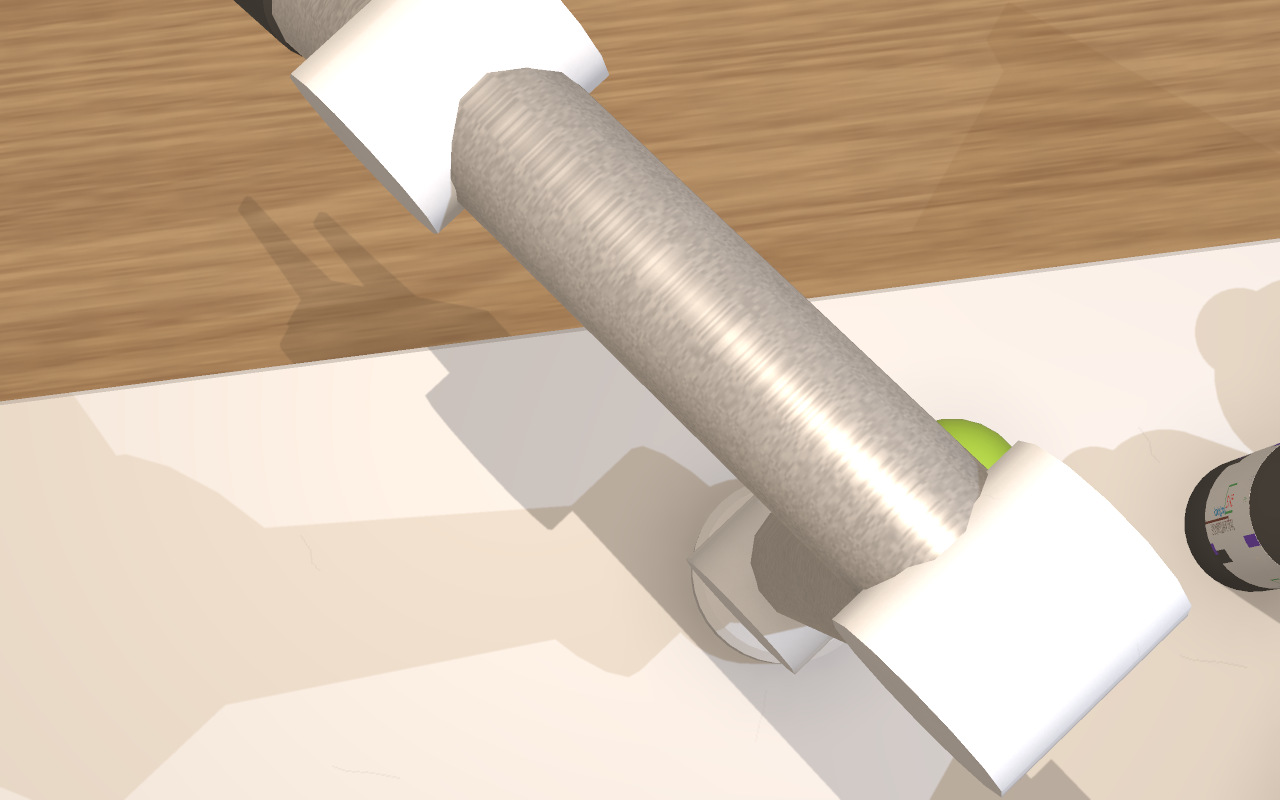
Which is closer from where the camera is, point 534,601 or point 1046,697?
point 1046,697

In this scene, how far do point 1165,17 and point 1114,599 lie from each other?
1.374 m

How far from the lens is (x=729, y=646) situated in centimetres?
107.1

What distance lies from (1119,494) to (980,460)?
9.2 cm

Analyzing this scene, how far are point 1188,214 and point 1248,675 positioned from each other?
848 millimetres

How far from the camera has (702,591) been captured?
1.049 meters

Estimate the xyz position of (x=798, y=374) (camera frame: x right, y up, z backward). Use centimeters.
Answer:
(4.1, 0.7, -62.3)

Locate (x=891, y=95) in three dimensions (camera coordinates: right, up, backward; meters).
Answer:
(0.195, 0.236, -1.880)

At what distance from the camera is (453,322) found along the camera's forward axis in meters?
1.859

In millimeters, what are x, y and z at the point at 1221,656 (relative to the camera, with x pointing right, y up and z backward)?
(259, -114, -1080)

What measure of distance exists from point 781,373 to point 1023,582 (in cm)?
8.4

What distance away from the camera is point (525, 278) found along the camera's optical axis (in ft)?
6.113

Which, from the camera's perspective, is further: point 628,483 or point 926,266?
point 926,266

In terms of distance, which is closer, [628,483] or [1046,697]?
[1046,697]

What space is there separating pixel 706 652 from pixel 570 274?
456 mm

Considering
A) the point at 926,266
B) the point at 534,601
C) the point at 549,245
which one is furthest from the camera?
the point at 926,266

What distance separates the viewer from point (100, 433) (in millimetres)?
1090

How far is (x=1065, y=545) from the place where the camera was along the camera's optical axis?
23.25 inches

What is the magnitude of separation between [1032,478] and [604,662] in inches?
19.66

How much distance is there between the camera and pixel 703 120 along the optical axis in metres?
1.878

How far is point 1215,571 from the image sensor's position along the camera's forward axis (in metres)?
1.067

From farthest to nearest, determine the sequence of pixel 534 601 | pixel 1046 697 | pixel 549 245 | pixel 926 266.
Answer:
pixel 926 266 → pixel 534 601 → pixel 549 245 → pixel 1046 697

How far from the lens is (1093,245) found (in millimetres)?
1867
